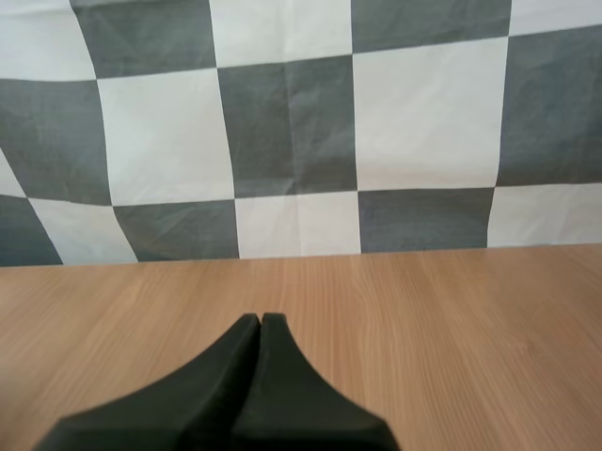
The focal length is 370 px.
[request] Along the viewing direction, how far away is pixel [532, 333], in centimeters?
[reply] approximately 31.6 centimeters
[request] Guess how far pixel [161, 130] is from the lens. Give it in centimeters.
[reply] approximately 44.5 centimeters
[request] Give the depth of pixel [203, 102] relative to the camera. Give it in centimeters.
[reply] approximately 43.0 centimeters
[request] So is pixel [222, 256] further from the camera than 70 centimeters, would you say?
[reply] no
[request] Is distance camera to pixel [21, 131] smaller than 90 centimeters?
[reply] yes
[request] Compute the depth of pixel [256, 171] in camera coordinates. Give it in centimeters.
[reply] approximately 45.4 centimeters
